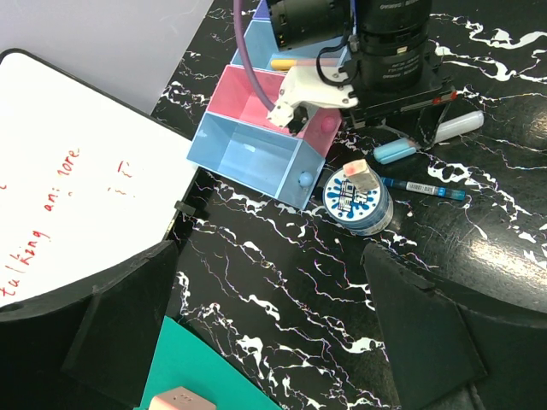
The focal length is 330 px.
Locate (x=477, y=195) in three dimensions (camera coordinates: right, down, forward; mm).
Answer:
(217, -14, 354)

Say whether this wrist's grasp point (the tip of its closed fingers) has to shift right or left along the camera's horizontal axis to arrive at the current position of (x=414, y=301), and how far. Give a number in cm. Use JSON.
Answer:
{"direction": "right", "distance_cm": 4.3}

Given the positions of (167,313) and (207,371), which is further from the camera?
(167,313)

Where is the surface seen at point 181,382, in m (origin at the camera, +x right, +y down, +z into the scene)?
(-0.127, 0.238, 0.451)

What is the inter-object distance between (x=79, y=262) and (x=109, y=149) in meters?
0.171

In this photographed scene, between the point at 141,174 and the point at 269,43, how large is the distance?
10.93 inches

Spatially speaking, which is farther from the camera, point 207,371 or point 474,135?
point 207,371

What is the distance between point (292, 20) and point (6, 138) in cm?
43.0

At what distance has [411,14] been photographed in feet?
0.770

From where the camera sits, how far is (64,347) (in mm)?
71

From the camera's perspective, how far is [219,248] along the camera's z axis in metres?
0.488

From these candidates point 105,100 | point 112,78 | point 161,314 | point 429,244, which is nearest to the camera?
point 161,314

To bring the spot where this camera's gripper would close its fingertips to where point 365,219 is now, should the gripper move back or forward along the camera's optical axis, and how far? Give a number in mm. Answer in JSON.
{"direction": "forward", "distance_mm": 186}

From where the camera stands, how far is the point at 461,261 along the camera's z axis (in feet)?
1.134

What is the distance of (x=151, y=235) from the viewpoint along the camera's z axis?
1.649 feet

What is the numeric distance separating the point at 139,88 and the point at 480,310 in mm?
650

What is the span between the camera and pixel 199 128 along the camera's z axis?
0.463m

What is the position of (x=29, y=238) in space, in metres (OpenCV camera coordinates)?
(-0.347, 0.043, 0.467)

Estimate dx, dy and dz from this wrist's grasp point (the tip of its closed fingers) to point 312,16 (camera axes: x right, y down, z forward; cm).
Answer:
(2.9, -15.7, 8.9)

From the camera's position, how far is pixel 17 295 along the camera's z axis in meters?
0.470

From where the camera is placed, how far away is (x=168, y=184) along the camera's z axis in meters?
0.501

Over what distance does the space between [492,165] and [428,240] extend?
0.105 m

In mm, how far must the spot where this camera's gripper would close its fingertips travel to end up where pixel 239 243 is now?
330

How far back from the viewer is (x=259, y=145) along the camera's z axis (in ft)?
1.622

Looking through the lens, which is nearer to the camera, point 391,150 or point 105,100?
point 391,150

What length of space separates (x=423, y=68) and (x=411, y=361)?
27.7 centimetres

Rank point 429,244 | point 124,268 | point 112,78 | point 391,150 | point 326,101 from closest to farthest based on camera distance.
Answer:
point 124,268
point 326,101
point 429,244
point 391,150
point 112,78
